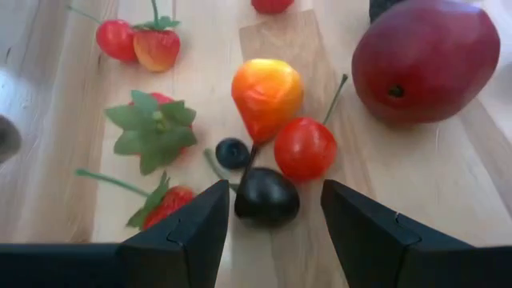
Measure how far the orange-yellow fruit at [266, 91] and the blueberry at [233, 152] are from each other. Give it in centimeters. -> Around 3.1cm
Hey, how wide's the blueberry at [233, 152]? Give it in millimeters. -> Around 16mm
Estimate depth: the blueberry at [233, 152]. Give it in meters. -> Around 0.119m
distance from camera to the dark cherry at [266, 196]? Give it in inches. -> Around 4.0in
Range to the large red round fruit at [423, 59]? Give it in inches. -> Around 3.3in
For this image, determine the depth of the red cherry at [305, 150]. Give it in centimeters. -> Around 10.2cm
